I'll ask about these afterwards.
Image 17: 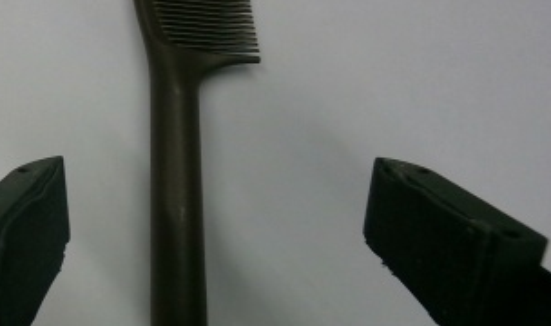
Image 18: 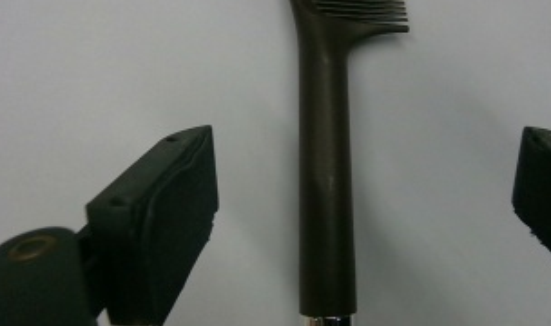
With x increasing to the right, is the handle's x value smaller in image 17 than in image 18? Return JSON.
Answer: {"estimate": "yes"}
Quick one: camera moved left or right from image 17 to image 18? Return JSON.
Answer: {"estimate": "left"}
